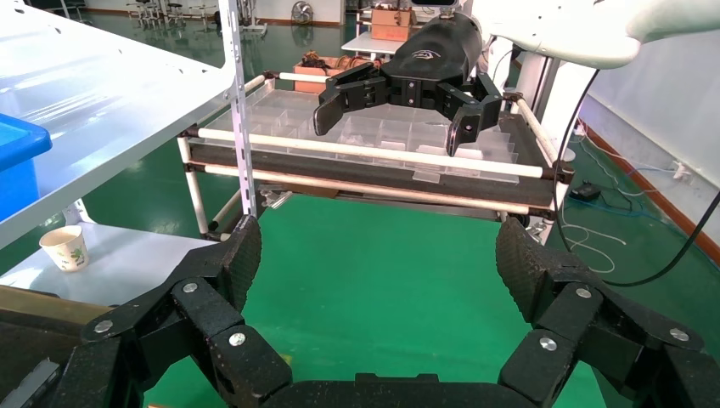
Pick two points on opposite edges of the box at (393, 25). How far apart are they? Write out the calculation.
Physical size ~ 44.6 cm
Edges: (372, 24), (411, 26)
Apparent size = sqrt((411 - 372)**2 + (26 - 24)**2) = 39 px
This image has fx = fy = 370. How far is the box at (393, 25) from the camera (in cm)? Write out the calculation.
Depth = focal length * physical size / apparent size = 370 * 44.6 / 39 = 423.1 cm
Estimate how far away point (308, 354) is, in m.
0.525
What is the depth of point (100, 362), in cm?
8.1
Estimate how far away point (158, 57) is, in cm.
63.6
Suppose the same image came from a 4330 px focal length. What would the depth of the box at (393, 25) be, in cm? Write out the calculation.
Depth = focal length * physical size / apparent size = 4330 * 44.6 / 39 = 4951.7 cm
